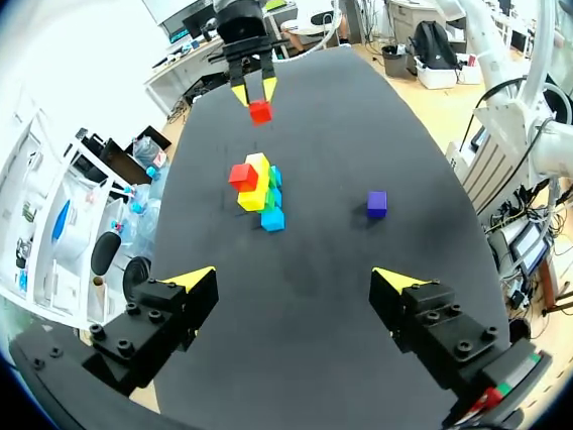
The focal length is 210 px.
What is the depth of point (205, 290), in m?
0.085
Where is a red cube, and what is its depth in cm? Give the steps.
Pixel: (243, 178)
Opposite edges: (229, 177), (257, 177)
Size in pixels = 257 - 229 = 28 px
True size ~ 4.1 cm
Distance from the camera = focal length * true size / size in pixels = 210 * 4.1 / 28 = 30.7 cm
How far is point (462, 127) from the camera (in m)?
1.166
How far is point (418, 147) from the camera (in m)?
0.363
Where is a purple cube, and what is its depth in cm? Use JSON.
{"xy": [377, 199], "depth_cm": 30.8}
